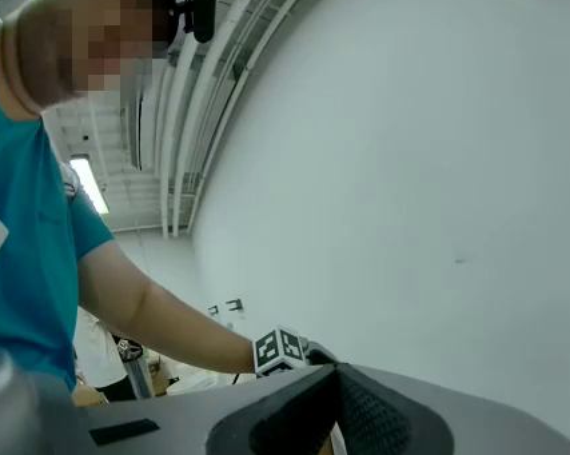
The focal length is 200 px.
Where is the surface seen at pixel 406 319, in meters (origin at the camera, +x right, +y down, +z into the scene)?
(0.346, 0.263, 0.470)

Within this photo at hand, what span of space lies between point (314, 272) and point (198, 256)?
2852 millimetres

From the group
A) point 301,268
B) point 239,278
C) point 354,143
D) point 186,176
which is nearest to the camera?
point 354,143

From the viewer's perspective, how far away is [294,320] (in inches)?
38.67

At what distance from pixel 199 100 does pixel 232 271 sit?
1.387 meters

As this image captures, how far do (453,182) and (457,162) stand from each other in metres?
0.051

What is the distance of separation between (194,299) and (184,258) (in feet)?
2.425

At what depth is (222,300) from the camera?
7.351 ft

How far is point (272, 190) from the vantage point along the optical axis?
1113 mm

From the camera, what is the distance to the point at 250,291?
4.812 ft

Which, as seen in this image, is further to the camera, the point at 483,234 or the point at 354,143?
the point at 354,143

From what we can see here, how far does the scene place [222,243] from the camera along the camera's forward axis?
6.502 ft

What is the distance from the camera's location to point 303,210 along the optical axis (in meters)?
0.886

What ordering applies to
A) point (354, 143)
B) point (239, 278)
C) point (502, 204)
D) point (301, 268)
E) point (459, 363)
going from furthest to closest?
point (239, 278) > point (301, 268) > point (354, 143) > point (459, 363) > point (502, 204)

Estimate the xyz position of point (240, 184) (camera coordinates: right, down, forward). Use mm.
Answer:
(-321, -310, 1510)

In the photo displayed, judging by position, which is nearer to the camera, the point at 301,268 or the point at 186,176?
the point at 301,268

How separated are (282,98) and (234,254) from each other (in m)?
1.192

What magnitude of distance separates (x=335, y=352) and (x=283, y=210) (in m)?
0.712

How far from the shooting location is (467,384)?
0.285 metres

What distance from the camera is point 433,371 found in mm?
377

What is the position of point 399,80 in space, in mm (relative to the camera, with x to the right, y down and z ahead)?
(313, -465, 496)

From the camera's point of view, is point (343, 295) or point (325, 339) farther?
point (325, 339)

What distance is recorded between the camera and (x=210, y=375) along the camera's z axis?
5.537 feet
